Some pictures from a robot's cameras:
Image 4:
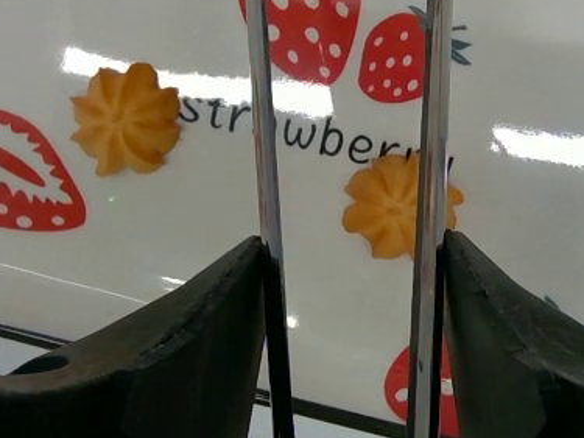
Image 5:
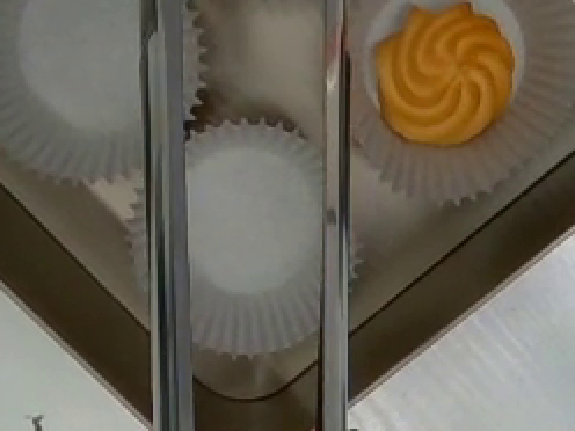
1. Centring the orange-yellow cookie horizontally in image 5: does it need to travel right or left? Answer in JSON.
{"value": "left"}
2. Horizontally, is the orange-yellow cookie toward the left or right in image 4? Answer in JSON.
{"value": "left"}
